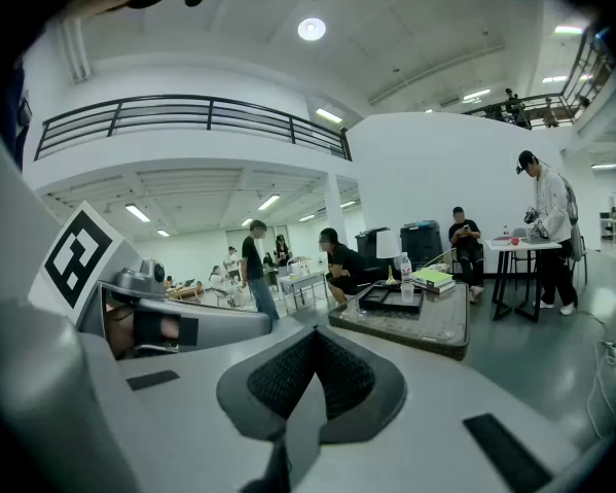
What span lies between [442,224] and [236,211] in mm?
5438

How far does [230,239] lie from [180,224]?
1.98 meters

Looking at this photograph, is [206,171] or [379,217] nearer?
[206,171]

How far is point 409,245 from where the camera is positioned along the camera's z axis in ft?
6.79

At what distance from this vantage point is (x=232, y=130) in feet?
6.75

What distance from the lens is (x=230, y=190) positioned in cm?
335.9

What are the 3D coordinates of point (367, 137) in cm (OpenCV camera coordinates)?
(135.7, -254.7, 306.2)

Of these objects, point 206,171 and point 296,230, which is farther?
point 296,230

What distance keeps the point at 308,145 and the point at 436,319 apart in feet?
11.66

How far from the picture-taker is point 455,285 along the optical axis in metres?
0.69

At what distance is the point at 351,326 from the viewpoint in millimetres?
644

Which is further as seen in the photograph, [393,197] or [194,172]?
[393,197]

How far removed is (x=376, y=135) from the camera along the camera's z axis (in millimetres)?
2870

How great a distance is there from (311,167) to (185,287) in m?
5.88

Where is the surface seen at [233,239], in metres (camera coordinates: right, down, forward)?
(-3.012, -0.302, 6.037)

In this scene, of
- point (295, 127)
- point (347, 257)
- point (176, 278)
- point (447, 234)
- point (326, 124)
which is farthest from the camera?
point (176, 278)

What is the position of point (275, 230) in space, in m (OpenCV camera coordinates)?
(-1.248, -0.626, 5.839)

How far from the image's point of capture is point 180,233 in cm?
500.8

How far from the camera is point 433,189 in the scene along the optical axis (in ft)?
7.29

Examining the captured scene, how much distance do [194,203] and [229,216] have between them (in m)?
1.68

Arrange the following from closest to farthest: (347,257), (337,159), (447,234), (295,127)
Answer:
(347,257) < (447,234) < (295,127) < (337,159)

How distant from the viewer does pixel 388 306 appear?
67.0cm

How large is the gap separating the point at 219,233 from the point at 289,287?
4865 millimetres
